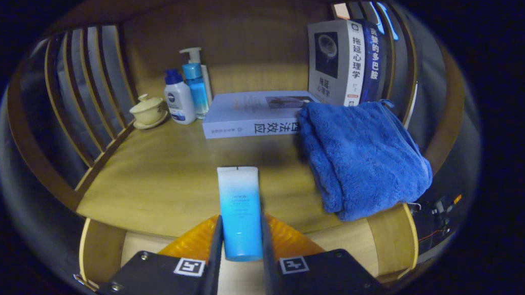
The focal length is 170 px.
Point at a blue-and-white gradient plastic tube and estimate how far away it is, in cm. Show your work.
Position in the image: (240, 214)
Endpoints: (221, 215), (260, 212)
Size in pixels = √((260 - 221)² + (215 - 212)²) = 39 px
Actual size ≈ 3.2 cm
Depth = focal length · actual size / size in pixels = 170 · 3.2 / 39 = 13.9 cm
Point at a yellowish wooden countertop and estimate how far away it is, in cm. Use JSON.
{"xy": [157, 178], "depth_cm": 21.8}
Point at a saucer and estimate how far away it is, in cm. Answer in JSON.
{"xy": [146, 126], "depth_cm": 33.2}
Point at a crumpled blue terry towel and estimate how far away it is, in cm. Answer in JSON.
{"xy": [362, 158], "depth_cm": 13.5}
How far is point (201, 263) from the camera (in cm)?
6.3
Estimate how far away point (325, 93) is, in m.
0.295
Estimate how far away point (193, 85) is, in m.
0.300
